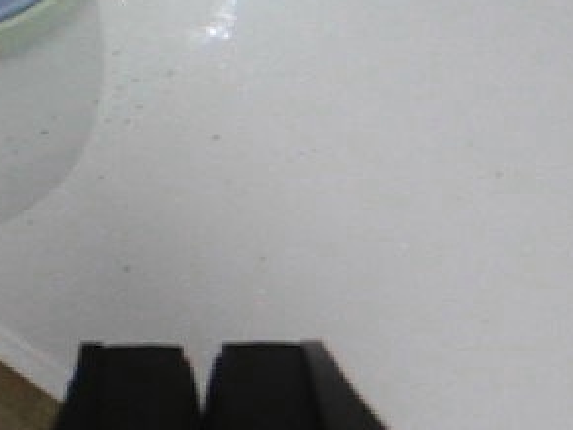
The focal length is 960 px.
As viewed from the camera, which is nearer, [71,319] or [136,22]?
[71,319]

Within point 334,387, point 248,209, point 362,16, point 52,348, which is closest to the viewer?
point 334,387

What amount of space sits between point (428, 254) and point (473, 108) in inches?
2.50

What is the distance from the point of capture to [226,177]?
365 mm

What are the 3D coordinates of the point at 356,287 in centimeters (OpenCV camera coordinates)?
(2.5, 2.6, 36.0)

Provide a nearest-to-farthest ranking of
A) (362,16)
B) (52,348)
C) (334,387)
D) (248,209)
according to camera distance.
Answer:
1. (334,387)
2. (52,348)
3. (248,209)
4. (362,16)

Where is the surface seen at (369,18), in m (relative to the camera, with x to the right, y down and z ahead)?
(0.034, -0.080, 0.395)

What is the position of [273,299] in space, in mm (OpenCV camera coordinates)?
(-5, 30, 354)

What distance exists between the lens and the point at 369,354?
35.3 centimetres

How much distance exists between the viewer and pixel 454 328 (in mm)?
361

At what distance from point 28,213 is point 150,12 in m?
0.096

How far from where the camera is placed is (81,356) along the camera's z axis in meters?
0.106

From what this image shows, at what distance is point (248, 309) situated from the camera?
351 millimetres

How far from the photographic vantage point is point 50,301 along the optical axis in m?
0.341

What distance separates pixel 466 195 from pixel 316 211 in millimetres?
58

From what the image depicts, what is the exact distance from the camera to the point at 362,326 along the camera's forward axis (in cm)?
35.6

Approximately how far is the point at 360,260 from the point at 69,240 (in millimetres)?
107

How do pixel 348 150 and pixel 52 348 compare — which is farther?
pixel 348 150

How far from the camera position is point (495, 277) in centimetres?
36.9

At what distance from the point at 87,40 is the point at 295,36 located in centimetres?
8.3

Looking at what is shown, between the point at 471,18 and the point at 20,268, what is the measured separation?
207 mm

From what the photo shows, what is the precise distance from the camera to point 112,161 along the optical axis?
0.360m

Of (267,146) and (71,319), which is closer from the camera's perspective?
(71,319)
